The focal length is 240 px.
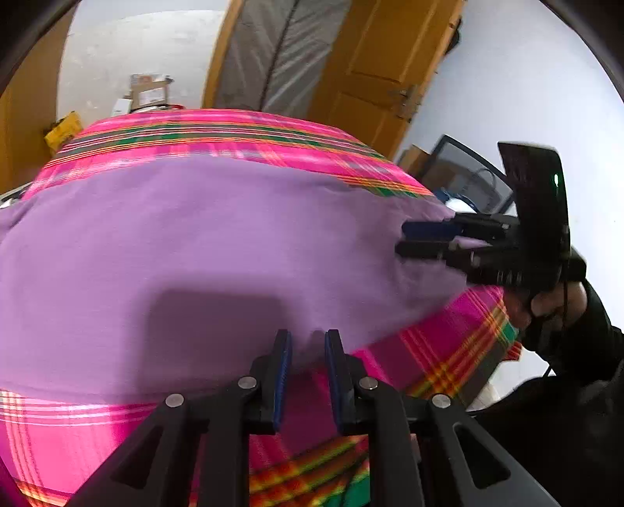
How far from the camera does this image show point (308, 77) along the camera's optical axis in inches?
53.62

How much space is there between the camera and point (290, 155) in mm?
354

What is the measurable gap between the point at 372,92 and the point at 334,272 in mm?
1262

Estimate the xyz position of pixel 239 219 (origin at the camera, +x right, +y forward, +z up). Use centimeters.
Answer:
(-5.6, 18.3, 4.4)

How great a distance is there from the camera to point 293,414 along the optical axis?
0.107m

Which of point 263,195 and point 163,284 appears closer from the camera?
point 163,284

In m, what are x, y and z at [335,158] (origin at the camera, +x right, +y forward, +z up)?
(0.047, 0.410, 0.215)

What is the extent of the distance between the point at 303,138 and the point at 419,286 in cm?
40.9

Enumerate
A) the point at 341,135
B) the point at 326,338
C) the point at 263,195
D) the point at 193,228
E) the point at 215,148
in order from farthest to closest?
the point at 341,135
the point at 215,148
the point at 263,195
the point at 193,228
the point at 326,338

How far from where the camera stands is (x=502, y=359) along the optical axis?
184 mm

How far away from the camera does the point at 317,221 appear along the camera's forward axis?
212 millimetres

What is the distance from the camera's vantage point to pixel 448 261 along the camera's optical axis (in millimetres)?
163

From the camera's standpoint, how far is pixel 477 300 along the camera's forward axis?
0.779 feet

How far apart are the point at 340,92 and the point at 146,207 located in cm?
155.1

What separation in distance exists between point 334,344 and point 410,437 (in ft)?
0.199

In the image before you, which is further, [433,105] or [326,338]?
[433,105]

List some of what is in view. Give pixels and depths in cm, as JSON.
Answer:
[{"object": "pink plaid cloth", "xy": [242, 133], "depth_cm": 37.8}, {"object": "plain purple garment", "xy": [203, 250], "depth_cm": 15.3}]

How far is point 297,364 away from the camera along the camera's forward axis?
0.415 ft
